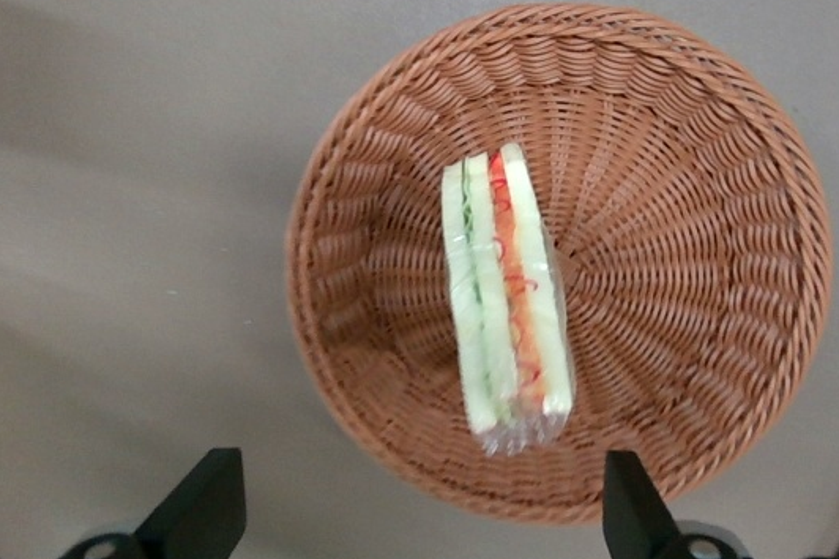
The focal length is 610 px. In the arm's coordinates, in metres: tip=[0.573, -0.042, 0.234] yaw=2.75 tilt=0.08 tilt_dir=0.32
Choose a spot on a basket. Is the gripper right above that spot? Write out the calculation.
Basket: at (691, 190)
Spot straight below the gripper: (463, 311)
Error right in the image ≈ 0.128 m
Error up in the image ≈ 0.049 m
Image right, in the arm's axes = (cos(yaw), sin(yaw)) = (cos(2.75), sin(2.75)) = (-0.924, 0.382)
Image up, in the arm's axes = (-sin(yaw), cos(yaw)) = (-0.382, -0.924)
Move = error right × image right + error up × image up = 0.128 × (-0.924, 0.382) + 0.049 × (-0.382, -0.924) = (-0.137, 0.004) m
Goal = tip + move = (0.573, -0.042) + (-0.137, 0.004) = (0.436, -0.038) m
Distance to move = √((-0.137)² + 0.004²) = 0.137 m
Lined up (within 0.02 m)? 0.137 ≥ 0.02, so no
